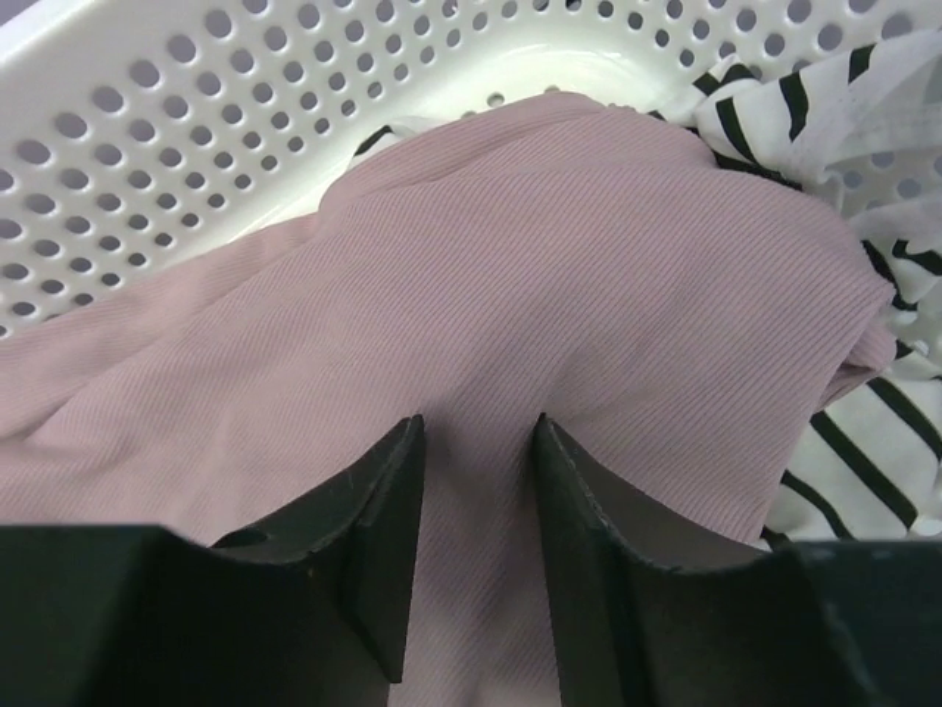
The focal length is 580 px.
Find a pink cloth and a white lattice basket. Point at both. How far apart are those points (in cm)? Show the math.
Pink cloth: pixel (551, 254), depth: about 15.0 cm
White lattice basket: pixel (171, 125), depth: about 16.4 cm
Gap in the image plane: about 11.4 cm
Depth gap = 16.4 - 15.0 = 1.4 cm
Total distance = sqrt(gap in the image plane^2 + depth gap^2) = sqrt(11.4^2 + 1.4^2) = 11.5 cm
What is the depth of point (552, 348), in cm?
14.5
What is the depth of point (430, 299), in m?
0.154
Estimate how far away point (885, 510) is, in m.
0.155
